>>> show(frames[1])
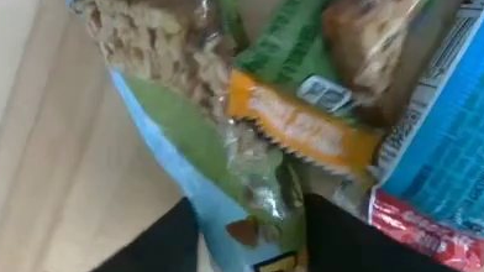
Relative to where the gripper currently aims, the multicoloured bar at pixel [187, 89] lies 18 mm left and 38 mm up.
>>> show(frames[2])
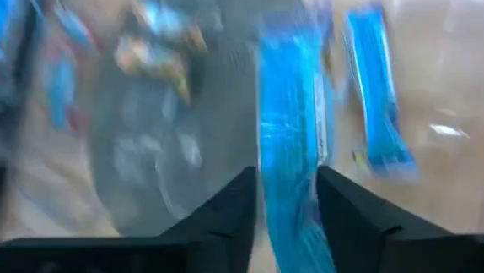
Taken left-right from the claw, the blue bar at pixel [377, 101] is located 67 mm right.
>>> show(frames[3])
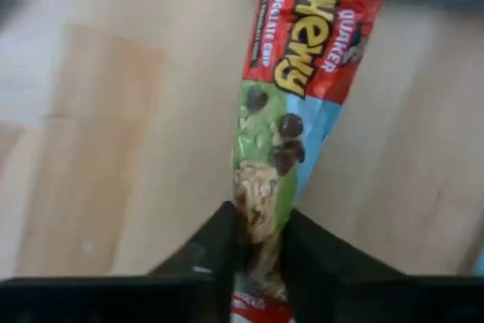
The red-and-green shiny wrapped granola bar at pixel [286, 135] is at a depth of 83 mm.
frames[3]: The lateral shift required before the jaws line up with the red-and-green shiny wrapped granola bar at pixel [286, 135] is 6 mm right.
